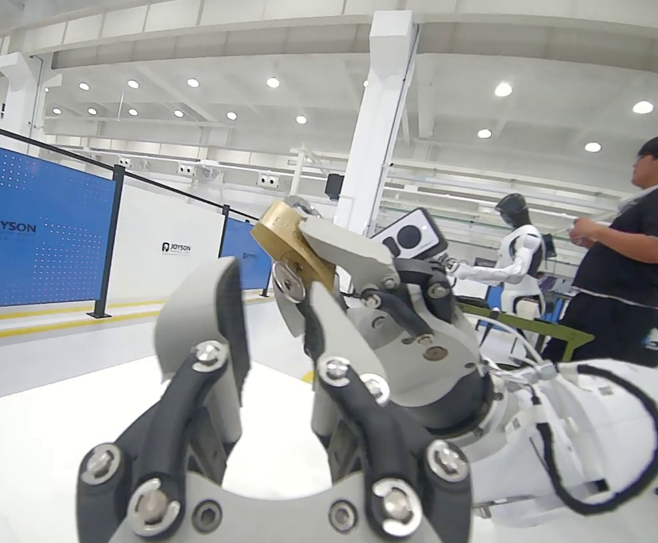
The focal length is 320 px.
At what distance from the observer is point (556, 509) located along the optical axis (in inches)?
8.97

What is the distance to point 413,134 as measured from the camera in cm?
659.7

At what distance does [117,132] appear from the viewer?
7.054 meters

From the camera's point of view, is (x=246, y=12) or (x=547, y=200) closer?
(x=246, y=12)

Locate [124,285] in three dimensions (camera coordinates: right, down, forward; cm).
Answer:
(-169.5, 10.9, 245.5)

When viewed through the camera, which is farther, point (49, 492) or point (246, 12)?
point (246, 12)

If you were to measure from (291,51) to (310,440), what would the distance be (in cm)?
599.8

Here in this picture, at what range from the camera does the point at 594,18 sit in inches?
124.88

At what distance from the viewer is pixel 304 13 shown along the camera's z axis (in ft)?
13.351

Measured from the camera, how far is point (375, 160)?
3827 mm

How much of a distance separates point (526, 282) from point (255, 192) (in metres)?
5.746

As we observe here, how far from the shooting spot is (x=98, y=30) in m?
4.658

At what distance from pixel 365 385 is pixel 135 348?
2313 mm

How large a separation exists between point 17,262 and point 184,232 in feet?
4.818

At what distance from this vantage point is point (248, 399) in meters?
0.515

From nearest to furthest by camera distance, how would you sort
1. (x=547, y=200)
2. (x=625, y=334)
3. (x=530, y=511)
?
(x=530, y=511)
(x=625, y=334)
(x=547, y=200)

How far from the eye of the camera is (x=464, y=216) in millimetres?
6969

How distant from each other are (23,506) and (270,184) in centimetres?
698.9

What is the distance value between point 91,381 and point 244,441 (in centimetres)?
25.8

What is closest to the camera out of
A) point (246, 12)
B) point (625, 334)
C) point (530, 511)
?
point (530, 511)

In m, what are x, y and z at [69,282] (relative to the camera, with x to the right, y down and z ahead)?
(-1.745, 0.063, 1.919)

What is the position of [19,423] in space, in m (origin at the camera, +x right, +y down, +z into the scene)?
(-0.367, 0.179, 0.310)
